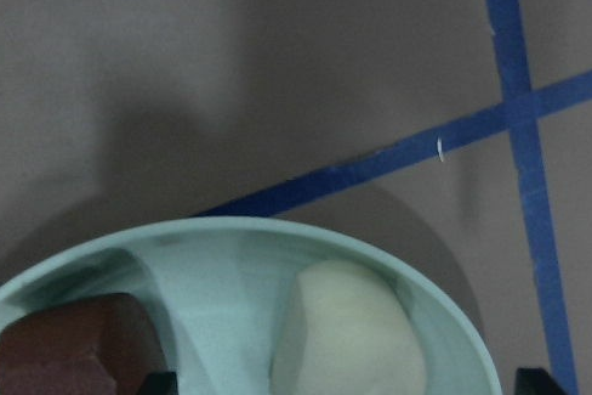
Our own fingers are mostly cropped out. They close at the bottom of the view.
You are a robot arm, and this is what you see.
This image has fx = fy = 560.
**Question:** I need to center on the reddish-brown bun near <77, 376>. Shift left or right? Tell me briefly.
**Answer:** left

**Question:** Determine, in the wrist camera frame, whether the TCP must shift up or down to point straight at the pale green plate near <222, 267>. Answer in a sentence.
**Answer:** Move the hand up.

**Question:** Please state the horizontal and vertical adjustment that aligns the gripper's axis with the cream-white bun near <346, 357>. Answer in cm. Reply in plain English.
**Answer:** 0.1 cm to the right and 0.9 cm up, then it's aligned.

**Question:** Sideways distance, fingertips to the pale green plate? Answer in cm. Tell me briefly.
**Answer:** Approximately 3.7 cm to the left.

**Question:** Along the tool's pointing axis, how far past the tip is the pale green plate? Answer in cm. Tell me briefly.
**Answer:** 2.4 cm more.

